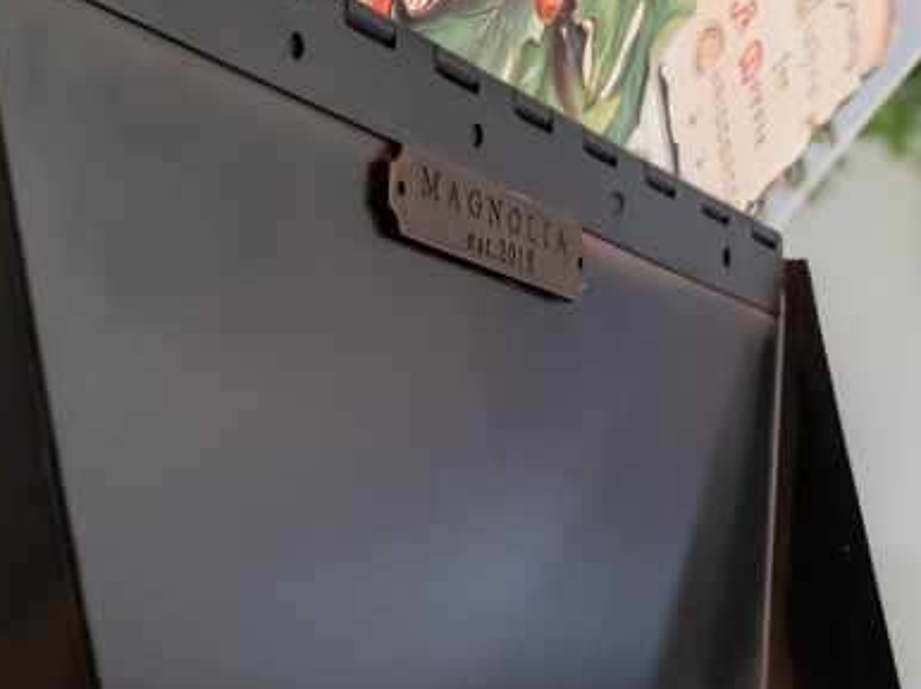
- dist pixel (220, 473) to the brass nameplate at (485, 225) (millimeters): 96
- dist pixel (643, 501) to pixel (332, 597) (millimeters): 113
- additional distance the brass nameplate at (485, 225) beyond pixel (220, 473) (millimeters): 63
- nearer to lens (pixel (332, 597) / pixel (781, 327)): pixel (332, 597)
- viewer distance to pixel (643, 501) (millimeters): 512
